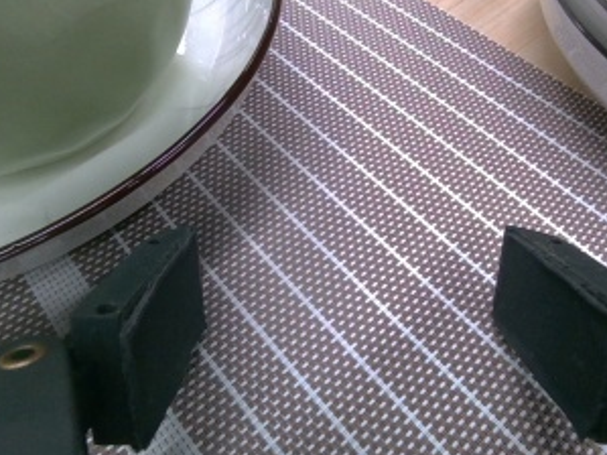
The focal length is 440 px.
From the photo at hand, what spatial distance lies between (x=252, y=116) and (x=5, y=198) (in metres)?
0.073

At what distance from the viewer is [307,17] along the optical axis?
0.532 feet

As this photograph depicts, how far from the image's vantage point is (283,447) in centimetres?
9.0

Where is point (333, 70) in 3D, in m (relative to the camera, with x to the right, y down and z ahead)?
(0.010, -0.053, 0.147)

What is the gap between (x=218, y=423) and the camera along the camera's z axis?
93 millimetres

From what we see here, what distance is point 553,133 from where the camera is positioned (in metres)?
0.134

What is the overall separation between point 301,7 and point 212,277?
0.113m

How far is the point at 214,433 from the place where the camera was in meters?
0.092

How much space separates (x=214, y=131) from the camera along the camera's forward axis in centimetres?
9.6

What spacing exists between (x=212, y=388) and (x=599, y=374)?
7.3cm

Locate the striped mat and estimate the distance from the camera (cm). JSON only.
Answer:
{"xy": [384, 187], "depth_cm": 12.3}

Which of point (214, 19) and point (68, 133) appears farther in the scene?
point (214, 19)

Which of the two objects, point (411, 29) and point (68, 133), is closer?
point (68, 133)

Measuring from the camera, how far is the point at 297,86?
5.66 inches

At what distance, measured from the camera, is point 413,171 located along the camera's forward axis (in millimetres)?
126

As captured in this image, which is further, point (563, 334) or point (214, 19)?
point (214, 19)

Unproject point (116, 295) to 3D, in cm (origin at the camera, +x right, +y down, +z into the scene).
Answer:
(-2.8, 1.0, 6.6)
